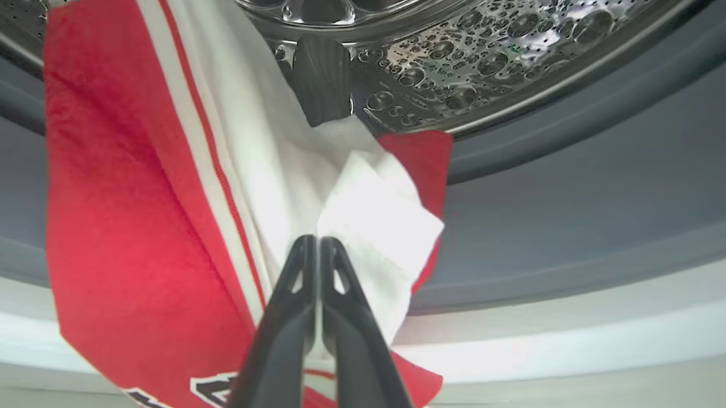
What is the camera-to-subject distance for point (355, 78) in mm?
370

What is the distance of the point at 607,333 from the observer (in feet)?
0.49

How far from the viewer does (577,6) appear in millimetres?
308

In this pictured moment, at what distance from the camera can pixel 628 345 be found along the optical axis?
148 millimetres

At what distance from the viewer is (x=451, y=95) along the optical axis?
13.38 inches

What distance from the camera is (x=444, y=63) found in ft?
1.16
